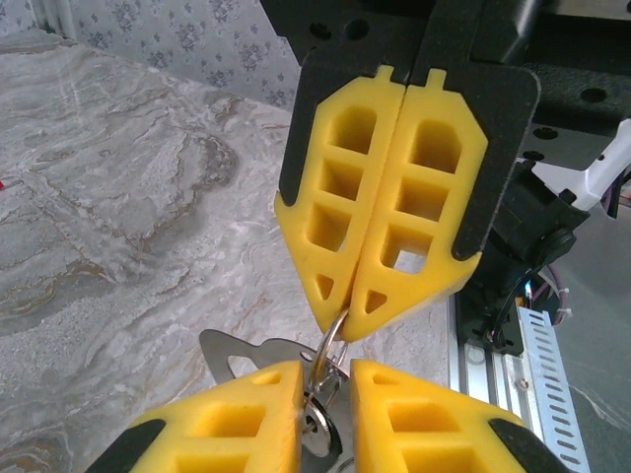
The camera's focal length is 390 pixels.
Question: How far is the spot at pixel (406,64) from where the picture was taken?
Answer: 8.7 cm.

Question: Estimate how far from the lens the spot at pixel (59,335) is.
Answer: 30.9 cm.

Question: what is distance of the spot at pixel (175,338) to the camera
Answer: 33.0 cm.

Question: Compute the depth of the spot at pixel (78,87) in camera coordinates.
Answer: 54.7 cm.

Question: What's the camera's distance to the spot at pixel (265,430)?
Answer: 6.1 cm.

